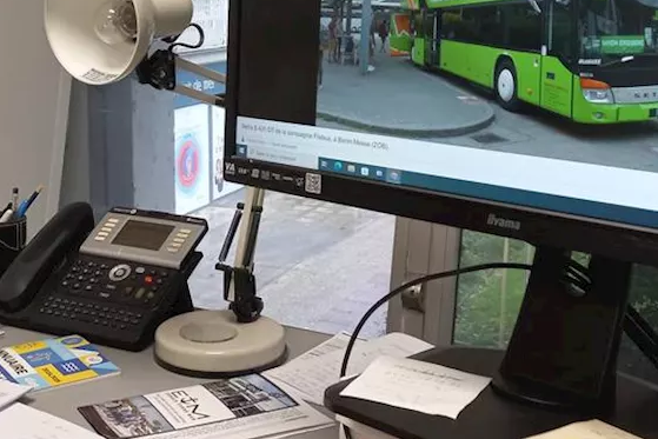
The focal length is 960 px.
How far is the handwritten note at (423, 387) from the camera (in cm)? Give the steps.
Edges: (340, 394), (489, 378)
Actual size ≈ 13.8 cm
Size in pixels = √((489 - 340)² + (394 - 378)²) = 150 px
Distance = focal length × actual size / size in pixels = 960 × 13.8 / 150 = 88.3 cm
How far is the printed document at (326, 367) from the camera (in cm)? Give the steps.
Edges: (264, 373), (433, 346)
Actual size ≈ 22.2 cm
Size in pixels = √((433 - 264)² + (373 - 346)²) = 171 px
Distance = focal length × actual size / size in pixels = 960 × 22.2 / 171 = 124.6 cm
